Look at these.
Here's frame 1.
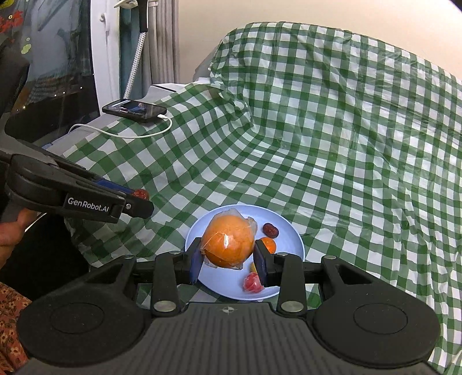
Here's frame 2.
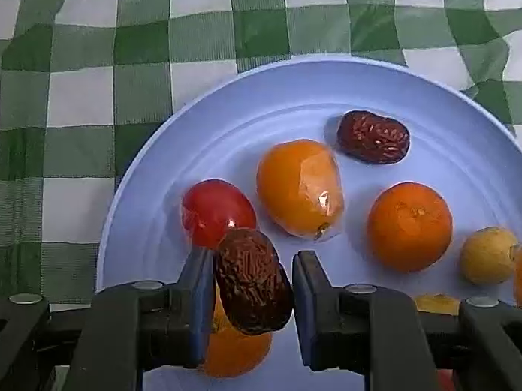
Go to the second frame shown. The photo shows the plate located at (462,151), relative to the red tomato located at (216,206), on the right.
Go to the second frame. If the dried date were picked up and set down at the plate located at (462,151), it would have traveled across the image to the right.
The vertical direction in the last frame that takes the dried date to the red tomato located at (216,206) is down.
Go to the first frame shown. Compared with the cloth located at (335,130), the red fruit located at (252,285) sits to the left in the photo.
